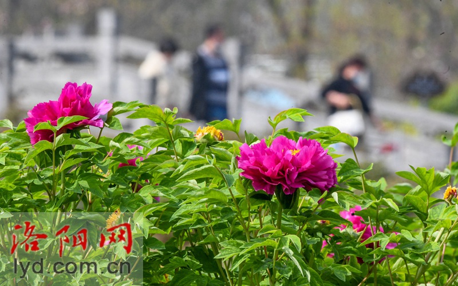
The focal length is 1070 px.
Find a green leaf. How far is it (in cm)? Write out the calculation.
Location: (154, 114)
Opposite edges: (127, 116), (173, 116)
Span in the image = 173 - 127 = 46 px
Actual span ≈ 8.2 cm
Depth = focal length * actual span / span in the image = 1070 * 8.2 / 46 = 190.7 cm
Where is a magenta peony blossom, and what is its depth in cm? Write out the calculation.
Location: (288, 165)
Opposite edges: (237, 160), (335, 169)
Span in the image = sqrt((335 - 237)^2 + (169 - 160)^2) = 98 px
Actual span ≈ 16.0 cm
Depth = focal length * actual span / span in the image = 1070 * 16.0 / 98 = 174.7 cm
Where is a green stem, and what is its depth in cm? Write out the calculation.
Location: (236, 206)
Opposite edges: (215, 165), (250, 239)
Span in the image = sqrt((250 - 215)^2 + (239 - 165)^2) = 82 px
Actual span ≈ 13.5 cm
Depth = focal length * actual span / span in the image = 1070 * 13.5 / 82 = 176.2 cm
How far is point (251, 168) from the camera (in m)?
1.741
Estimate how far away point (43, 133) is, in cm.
183.6
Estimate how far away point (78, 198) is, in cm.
186.7
